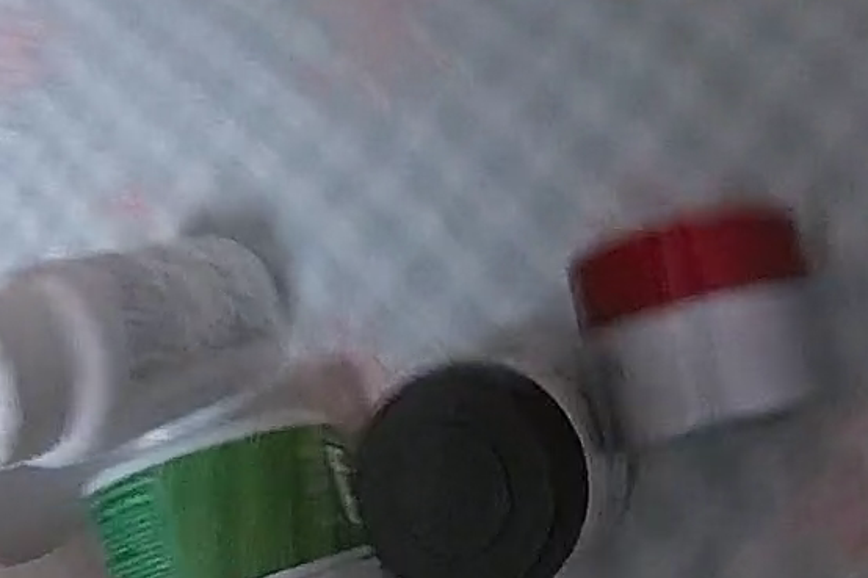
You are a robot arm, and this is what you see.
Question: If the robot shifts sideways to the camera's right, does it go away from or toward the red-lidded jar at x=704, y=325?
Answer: toward

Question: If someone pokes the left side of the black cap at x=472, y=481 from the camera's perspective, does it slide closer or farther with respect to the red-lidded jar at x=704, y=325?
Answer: closer

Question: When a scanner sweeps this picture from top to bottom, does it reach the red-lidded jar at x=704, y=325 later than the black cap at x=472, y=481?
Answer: no

